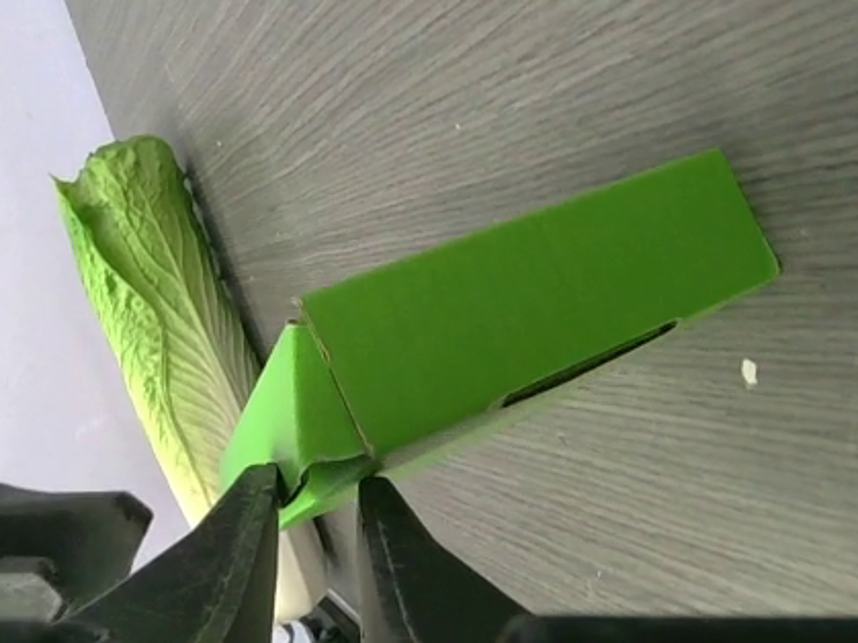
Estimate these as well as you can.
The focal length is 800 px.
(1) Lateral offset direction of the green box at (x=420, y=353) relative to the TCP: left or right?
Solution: right
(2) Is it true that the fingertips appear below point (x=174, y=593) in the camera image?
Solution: no
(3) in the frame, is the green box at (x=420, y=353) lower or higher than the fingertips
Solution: higher
